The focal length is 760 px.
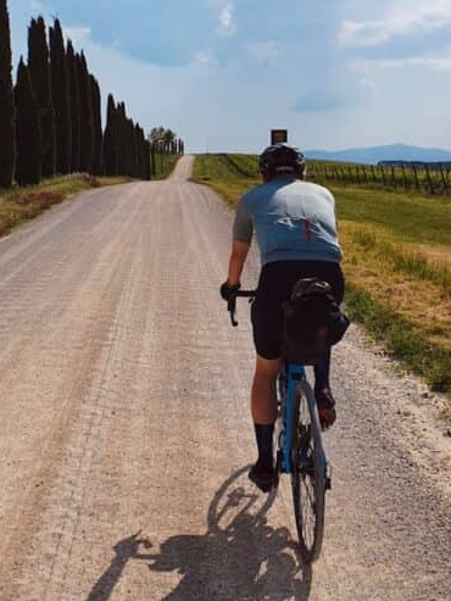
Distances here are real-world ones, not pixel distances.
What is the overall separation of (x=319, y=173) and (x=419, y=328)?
2402 inches

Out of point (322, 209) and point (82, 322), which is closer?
point (322, 209)

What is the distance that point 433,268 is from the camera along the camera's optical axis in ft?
44.5

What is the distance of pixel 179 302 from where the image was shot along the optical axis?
36.5ft

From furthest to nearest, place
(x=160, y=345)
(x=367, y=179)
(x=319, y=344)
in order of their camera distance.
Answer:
(x=367, y=179), (x=160, y=345), (x=319, y=344)

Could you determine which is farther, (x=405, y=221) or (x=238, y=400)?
(x=405, y=221)

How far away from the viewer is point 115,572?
4252mm

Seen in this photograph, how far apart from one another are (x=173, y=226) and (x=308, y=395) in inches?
698

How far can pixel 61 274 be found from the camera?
13406mm

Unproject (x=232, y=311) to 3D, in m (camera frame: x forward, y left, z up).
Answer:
(5.22, -0.05, -0.07)

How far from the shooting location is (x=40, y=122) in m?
49.1

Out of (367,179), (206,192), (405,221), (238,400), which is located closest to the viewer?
(238,400)

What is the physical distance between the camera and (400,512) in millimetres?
4966

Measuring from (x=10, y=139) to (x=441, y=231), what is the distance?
24.9m

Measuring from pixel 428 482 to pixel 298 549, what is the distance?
1329mm

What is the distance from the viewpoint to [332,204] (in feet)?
15.4

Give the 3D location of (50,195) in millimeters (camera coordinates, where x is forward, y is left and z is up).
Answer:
(33022, 7488, 4545)

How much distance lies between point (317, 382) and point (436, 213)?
1041 inches

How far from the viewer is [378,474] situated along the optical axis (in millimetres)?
5567

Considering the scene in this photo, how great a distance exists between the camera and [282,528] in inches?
190

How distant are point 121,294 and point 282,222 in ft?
24.7

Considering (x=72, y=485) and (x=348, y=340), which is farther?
(x=348, y=340)

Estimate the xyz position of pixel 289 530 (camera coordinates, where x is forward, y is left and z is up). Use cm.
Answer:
(481, -40, -141)
